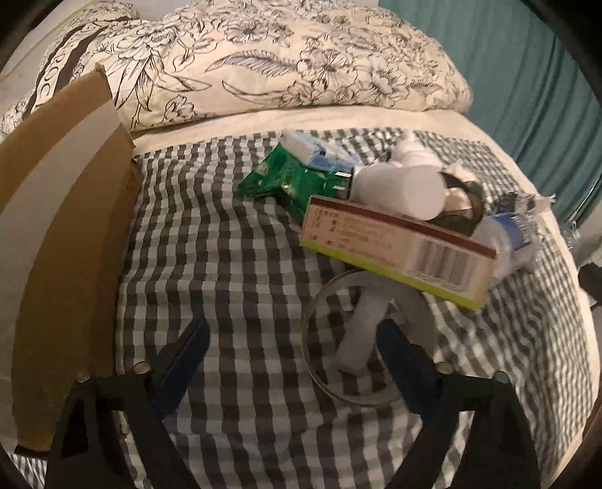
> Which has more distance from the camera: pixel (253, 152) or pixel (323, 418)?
Pixel (253, 152).
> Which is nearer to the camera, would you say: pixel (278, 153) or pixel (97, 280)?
Pixel (97, 280).
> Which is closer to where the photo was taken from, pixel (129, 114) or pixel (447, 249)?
Pixel (447, 249).
